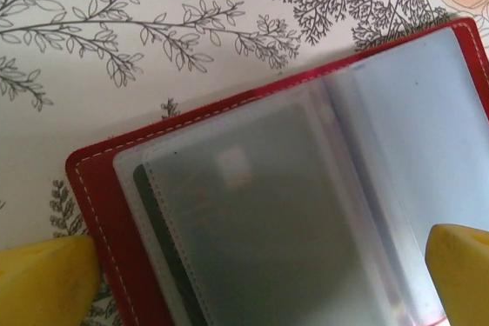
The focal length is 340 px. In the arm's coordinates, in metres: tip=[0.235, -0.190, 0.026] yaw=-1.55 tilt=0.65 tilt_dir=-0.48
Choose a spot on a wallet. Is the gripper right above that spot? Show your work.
Wallet: pixel (277, 204)
Going straight down, the gripper lands at: (251, 235)
Offset right in the image ≈ 0.008 m
Offset up in the image ≈ 0.008 m
Image right, in the arm's axes = (cos(yaw), sin(yaw)) = (cos(-1.55), sin(-1.55)) = (0.021, -1.000)
Image up, in the arm's axes = (-sin(yaw), cos(yaw)) = (1.000, 0.021)
Move = offset right · image right + offset up · image up = 0.008 · (0.021, -1.000) + 0.008 · (1.000, 0.021) = (0.008, -0.008) m
Target = tip + move = (0.235, -0.190) + (0.008, -0.008) = (0.243, -0.198) m
Distance to move = √(0.008² + (-0.008)²) = 0.011 m
Lined up (within 0.02 m)? 0.011 < 0.02, so yes
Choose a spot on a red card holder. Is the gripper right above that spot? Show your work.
Red card holder: pixel (142, 302)
Going straight down, the gripper lands at: (251, 235)
Offset right in the image ≈ -0.031 m
Offset up in the image ≈ -0.017 m
Image right, in the arm's axes = (cos(yaw), sin(yaw)) = (cos(-1.55), sin(-1.55)) = (0.021, -1.000)
Image up, in the arm's axes = (-sin(yaw), cos(yaw)) = (1.000, 0.021)
Move = offset right · image right + offset up · image up = -0.031 · (0.021, -1.000) + (-0.017) · (1.000, 0.021) = (-0.018, 0.031) m
Target = tip + move = (0.235, -0.190) + (-0.018, 0.031) = (0.217, -0.159) m
Distance to move = √((-0.018)² + 0.031²) = 0.036 m
Lined up (within 0.02 m)? 0.036 ≥ 0.02, so no
